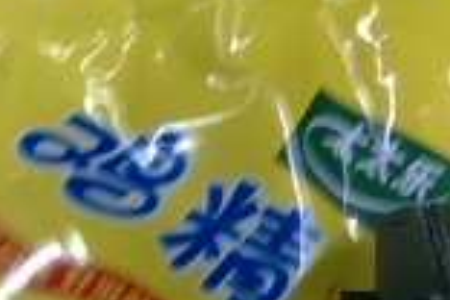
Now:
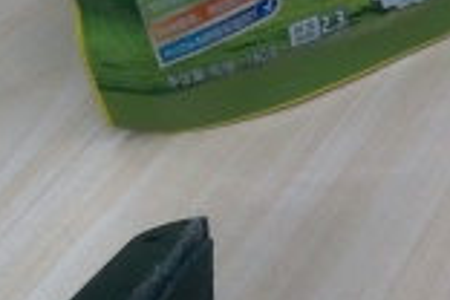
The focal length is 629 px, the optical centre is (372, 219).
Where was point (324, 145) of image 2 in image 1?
out of view
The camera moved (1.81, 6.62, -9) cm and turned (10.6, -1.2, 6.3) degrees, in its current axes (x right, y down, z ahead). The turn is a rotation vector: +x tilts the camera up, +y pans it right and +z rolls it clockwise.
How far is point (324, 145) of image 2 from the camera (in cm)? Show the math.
Match in image 1: out of view, so can't triangulate
Estimated depth ≈ 19.3 cm
